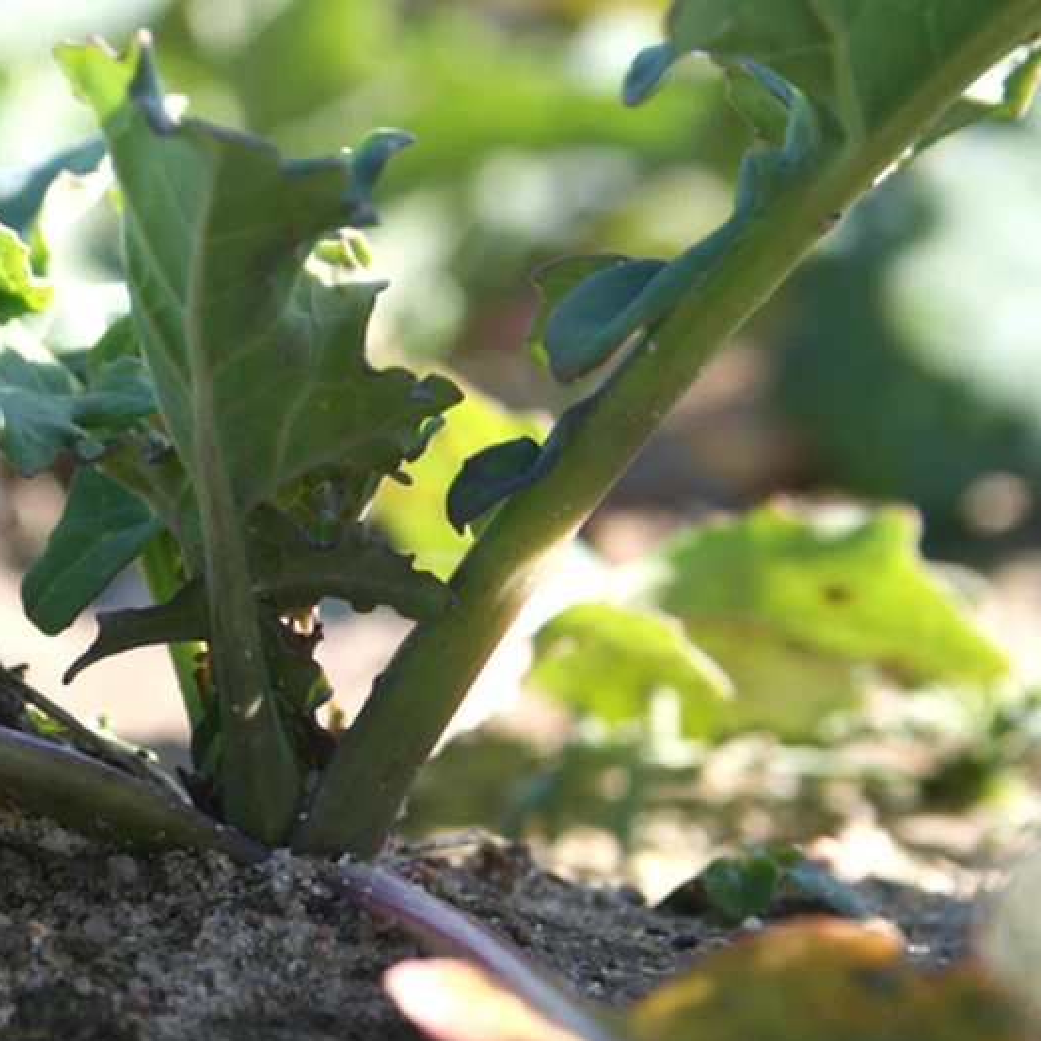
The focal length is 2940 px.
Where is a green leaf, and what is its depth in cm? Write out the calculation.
Position in the image: (249, 365)
Opposite edges: (142, 42), (291, 825)
Size in the image = sqrt((291 - 142)**2 + (825 - 42)**2) = 797 px
Physical size ~ 6.3 cm
Depth = focal length * physical size / size in the image = 2940 * 6.3 / 797 = 23.2 cm
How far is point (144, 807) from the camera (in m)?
0.243
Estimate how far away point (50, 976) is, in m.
0.230
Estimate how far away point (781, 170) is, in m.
0.237
